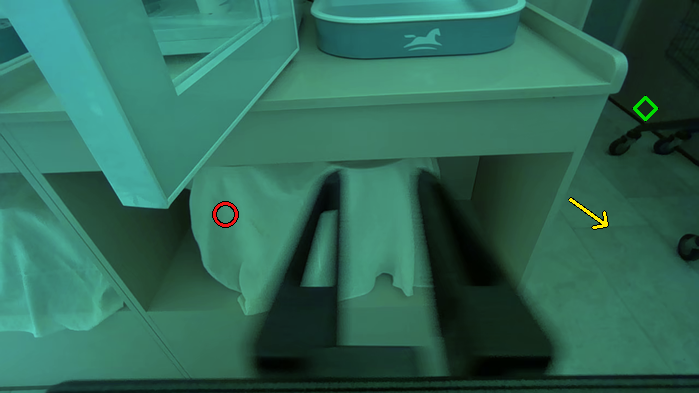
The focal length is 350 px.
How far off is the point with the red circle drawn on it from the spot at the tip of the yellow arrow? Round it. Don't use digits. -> one hundred sixty-two centimetres
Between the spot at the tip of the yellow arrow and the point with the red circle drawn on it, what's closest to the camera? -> the point with the red circle drawn on it
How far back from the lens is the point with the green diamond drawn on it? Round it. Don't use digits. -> two hundred twenty centimetres
